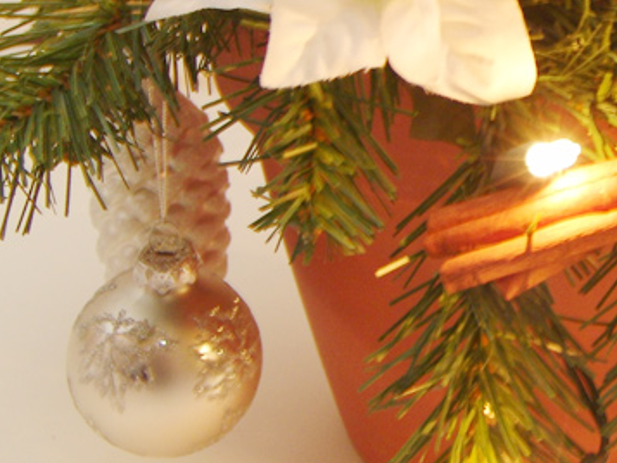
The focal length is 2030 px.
**Question:** the terracotta flower pot at pixel (377, 308) further than 28 centimetres from cam
**Answer:** yes

**Question:** Tell me the distance from the viewpoint to the pine cone at pixel (182, 192).
**Answer:** 59.6 centimetres

**Question:** Let me know whether the silver glass ornament at pixel (165, 353) is farther from the camera than 32 centimetres.
**Answer:** yes

**Question:** Compute the depth of the fir sprig at pixel (66, 42) in camera coordinates.
**Answer:** 52.3 centimetres

**Question:** I'm trying to figure out how much farther back the spot at pixel (272, 306) is than the spot at pixel (426, 158). Any idea?
**Answer:** 21.0 centimetres

